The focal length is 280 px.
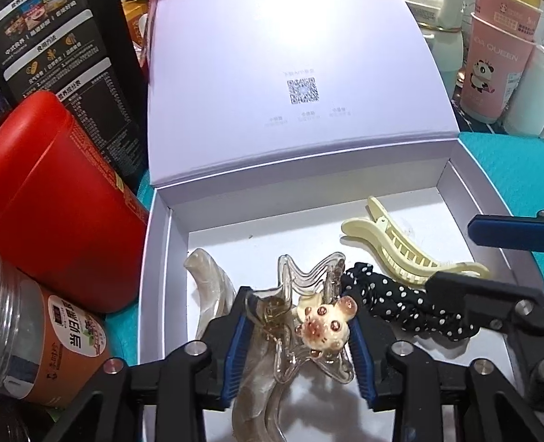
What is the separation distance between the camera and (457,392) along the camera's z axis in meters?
0.056

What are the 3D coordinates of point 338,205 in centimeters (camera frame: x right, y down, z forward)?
(5.1, -1.2, 21.2)

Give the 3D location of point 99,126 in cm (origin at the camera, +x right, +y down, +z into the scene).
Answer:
(-14.8, -7.9, 19.6)

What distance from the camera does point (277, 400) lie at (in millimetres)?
124

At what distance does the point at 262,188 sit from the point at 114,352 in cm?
16.1

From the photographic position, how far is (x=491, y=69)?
20.7 cm

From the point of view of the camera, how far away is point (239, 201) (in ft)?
0.646

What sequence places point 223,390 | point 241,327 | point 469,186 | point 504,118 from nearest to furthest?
1. point 223,390
2. point 241,327
3. point 469,186
4. point 504,118

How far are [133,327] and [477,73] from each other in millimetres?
428

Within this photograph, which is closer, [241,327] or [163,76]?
[241,327]

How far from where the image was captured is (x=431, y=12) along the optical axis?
0.167 metres

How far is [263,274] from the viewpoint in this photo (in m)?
0.191

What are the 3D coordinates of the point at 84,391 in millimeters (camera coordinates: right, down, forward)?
(-53, 46, 54)

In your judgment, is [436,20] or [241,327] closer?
[241,327]

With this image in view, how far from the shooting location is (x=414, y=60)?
16.8 cm

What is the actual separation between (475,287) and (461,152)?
124mm

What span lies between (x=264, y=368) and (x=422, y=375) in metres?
0.083

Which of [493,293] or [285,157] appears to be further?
[285,157]

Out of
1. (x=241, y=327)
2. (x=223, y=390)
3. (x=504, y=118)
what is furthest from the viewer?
(x=504, y=118)

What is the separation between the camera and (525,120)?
22.7 cm

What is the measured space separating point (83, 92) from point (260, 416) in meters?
0.255

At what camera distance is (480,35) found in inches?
7.57

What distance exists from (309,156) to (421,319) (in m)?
0.120
